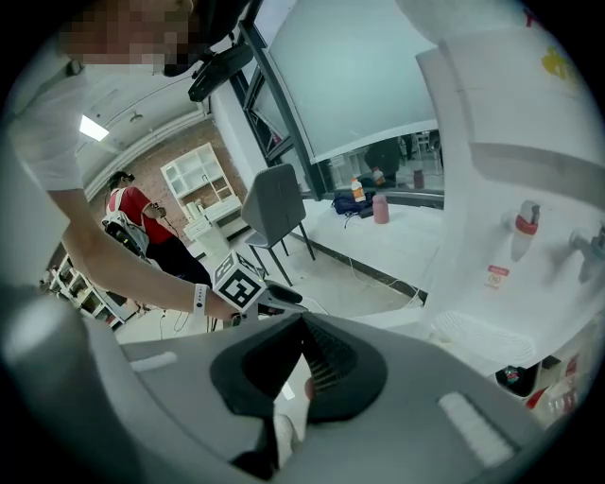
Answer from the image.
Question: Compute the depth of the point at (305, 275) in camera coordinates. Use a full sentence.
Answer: The image puts the point at (305, 275) at a depth of 3.5 ft.

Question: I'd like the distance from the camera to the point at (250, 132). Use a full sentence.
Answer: The point at (250, 132) lies at roughly 4.4 ft from the camera.

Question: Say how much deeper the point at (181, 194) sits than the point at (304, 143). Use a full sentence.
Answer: The point at (181, 194) is farther from the camera than the point at (304, 143) by 2.0 ft.

